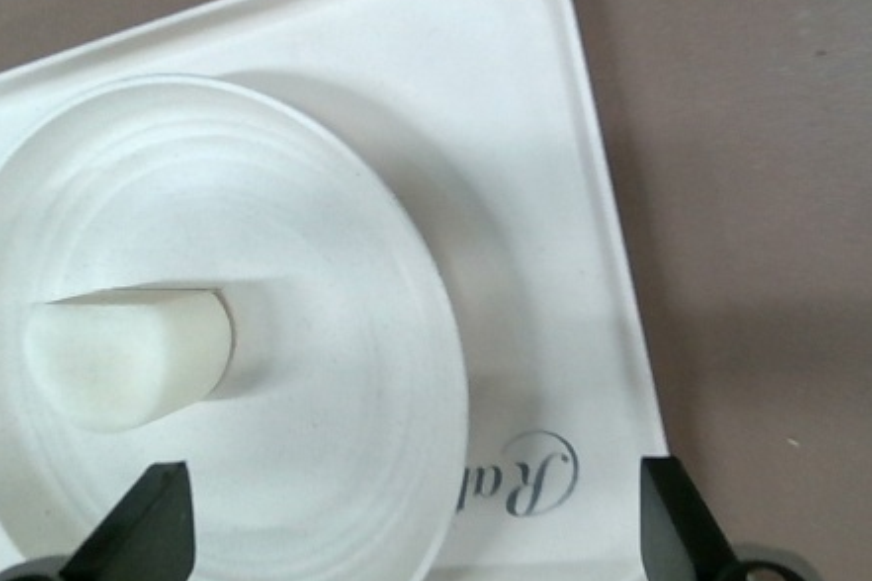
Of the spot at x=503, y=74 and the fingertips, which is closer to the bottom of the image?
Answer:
the fingertips
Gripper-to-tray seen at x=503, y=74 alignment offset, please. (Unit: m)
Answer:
0.022 metres to the right, then 0.088 metres up
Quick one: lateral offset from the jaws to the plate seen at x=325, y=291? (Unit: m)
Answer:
0.036 metres to the left
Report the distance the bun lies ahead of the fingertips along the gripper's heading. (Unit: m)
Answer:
0.077 metres
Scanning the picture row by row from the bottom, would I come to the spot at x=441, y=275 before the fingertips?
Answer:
no
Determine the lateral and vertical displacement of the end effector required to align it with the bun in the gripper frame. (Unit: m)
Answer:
0.095 metres to the left, then 0.001 metres up
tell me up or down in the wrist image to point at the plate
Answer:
up
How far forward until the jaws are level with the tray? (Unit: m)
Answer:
0.081 metres
